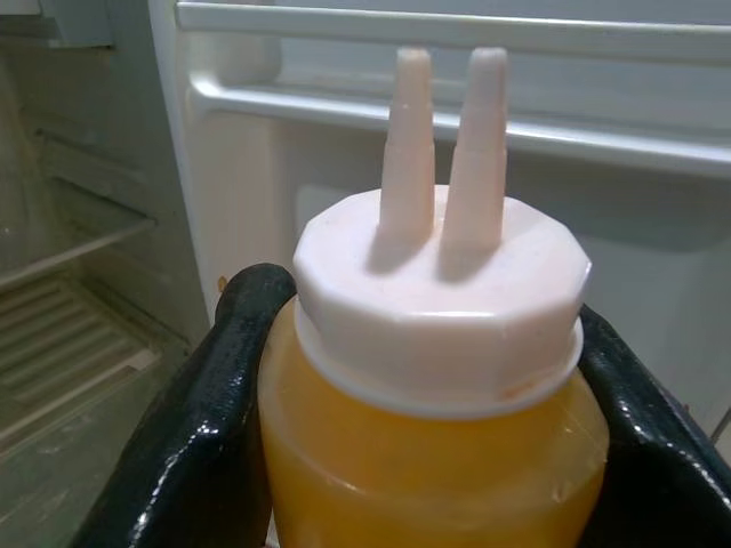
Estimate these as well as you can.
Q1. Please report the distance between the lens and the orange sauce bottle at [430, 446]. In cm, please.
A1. 5.5

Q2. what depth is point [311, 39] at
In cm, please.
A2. 24.3

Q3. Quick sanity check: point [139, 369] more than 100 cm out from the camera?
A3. no

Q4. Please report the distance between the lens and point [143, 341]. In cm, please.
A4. 59.6

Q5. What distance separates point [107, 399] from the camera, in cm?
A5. 55.4

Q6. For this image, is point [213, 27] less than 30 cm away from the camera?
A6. yes

